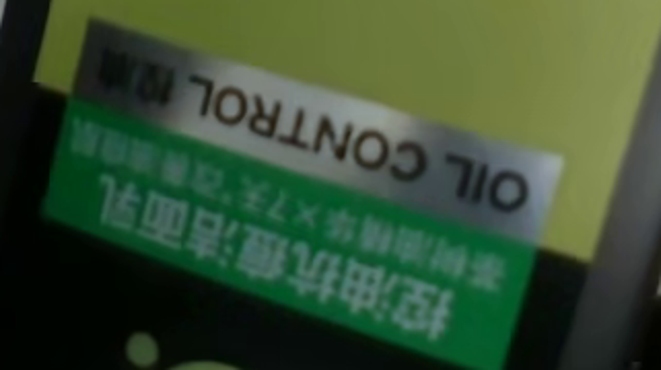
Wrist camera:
> What lateral offset separates the dark green pump bottle located at (346, 75) from the gripper's fingertips?
Right by 1.0 cm.
> the depth at the dark green pump bottle located at (346, 75)?
10.4 cm.
> how far is the dark green pump bottle located at (346, 75) off the gripper line vertically in the hand cam
Up by 3.3 cm.
